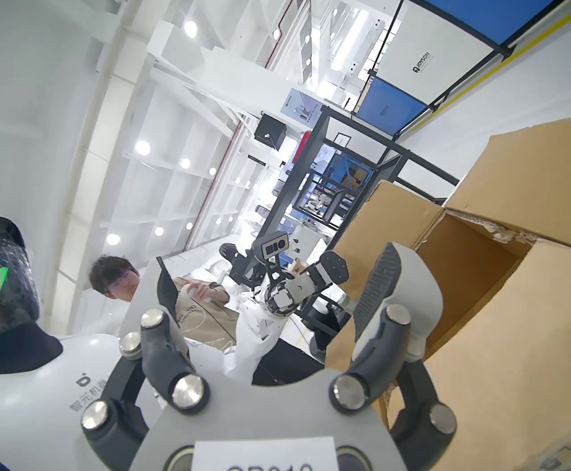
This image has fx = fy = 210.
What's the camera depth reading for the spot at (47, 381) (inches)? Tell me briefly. Its depth is about 12.0 inches.
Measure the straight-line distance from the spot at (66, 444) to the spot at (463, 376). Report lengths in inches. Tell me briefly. ~19.5 inches
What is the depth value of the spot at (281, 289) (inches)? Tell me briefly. Roughly 15.2 inches.
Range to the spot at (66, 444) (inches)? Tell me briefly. 10.2 inches or so.
